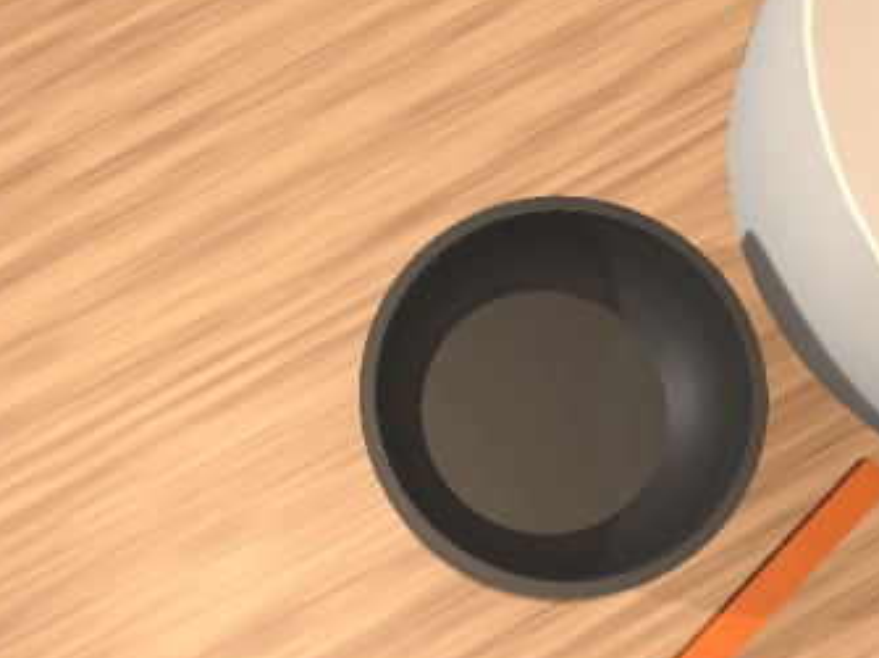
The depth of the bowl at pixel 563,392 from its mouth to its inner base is 25 mm.
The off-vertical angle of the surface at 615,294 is 46 deg.
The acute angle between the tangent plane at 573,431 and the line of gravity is 90 deg.
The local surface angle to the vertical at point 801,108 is 1 deg.
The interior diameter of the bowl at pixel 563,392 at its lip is 80 mm.
